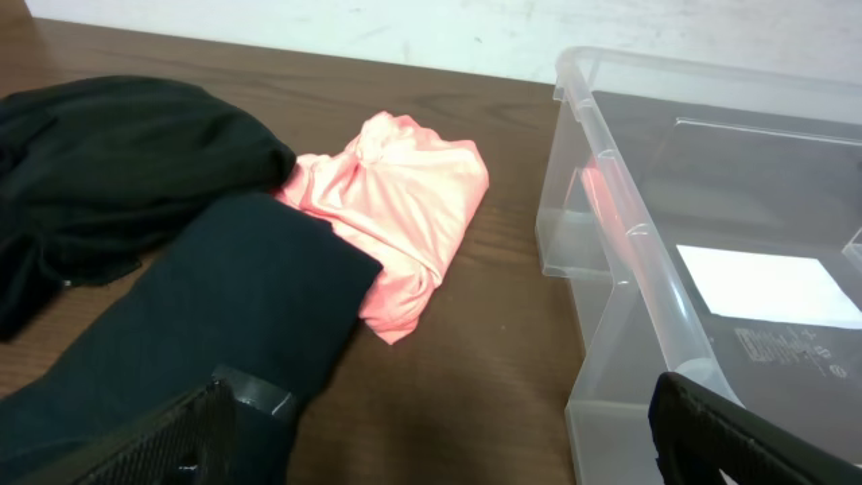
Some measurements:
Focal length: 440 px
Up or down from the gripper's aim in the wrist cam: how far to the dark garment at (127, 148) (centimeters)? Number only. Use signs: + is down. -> -0.3
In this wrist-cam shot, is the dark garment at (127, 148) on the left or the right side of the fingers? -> left
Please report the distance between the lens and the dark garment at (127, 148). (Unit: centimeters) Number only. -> 28.2
